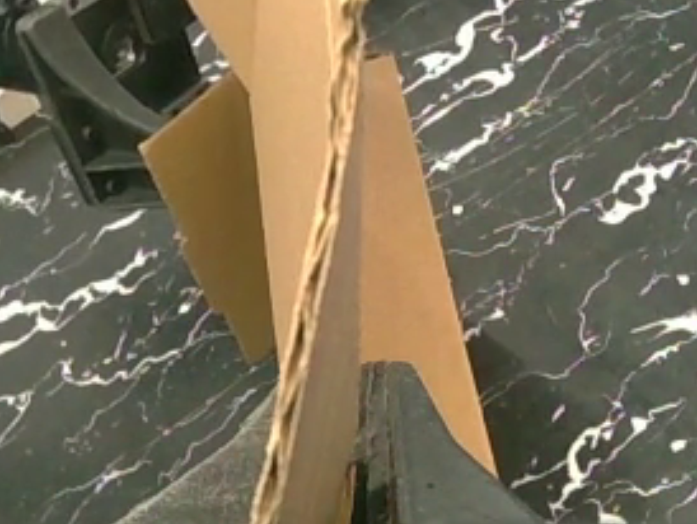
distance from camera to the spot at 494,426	50 cm
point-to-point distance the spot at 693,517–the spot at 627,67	28 cm
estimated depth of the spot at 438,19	67 cm
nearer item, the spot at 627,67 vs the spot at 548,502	The spot at 548,502
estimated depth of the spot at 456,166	59 cm
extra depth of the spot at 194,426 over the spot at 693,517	12 cm
